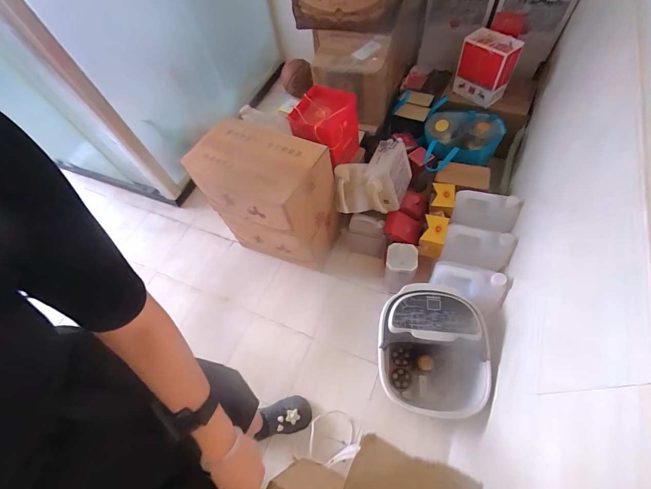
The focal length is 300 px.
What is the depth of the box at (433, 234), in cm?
115.8
